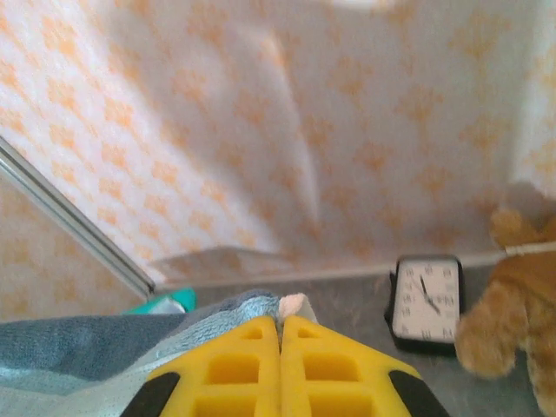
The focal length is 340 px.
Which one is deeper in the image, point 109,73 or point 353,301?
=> Point 353,301
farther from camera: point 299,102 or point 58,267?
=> Point 58,267
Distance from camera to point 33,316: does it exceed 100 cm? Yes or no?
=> No
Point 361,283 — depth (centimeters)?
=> 61.0 cm
